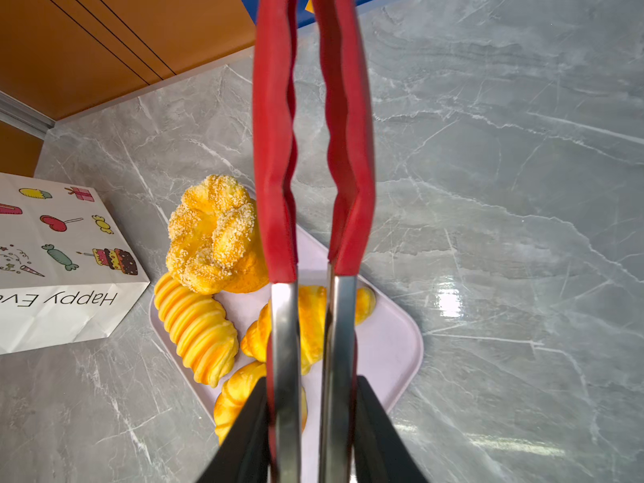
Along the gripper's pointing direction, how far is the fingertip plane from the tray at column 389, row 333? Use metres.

About 0.139 metres.

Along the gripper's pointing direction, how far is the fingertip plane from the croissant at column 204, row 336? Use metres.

About 0.157 metres.

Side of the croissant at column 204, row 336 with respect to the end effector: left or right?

Left.

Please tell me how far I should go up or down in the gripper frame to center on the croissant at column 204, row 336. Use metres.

Down: 0.137 metres.

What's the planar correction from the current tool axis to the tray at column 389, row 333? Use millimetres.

Right: 75 millimetres / down: 113 millimetres.

